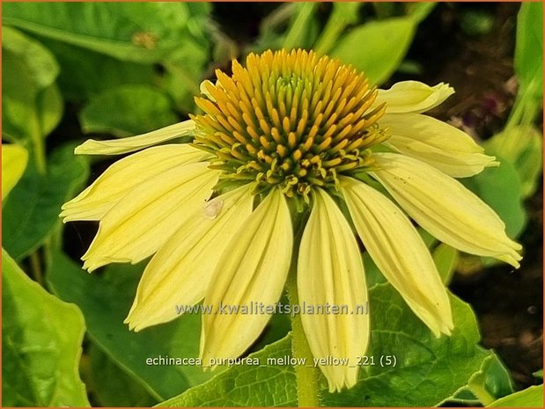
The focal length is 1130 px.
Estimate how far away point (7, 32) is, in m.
0.28
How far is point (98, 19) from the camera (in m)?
0.28
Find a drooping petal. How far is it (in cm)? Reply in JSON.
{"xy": [332, 288], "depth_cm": 19.8}
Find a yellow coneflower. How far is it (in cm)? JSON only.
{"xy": [279, 187], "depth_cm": 20.4}
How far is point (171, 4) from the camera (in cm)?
29.0
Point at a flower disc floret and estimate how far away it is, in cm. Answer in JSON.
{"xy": [289, 121], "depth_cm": 20.6}
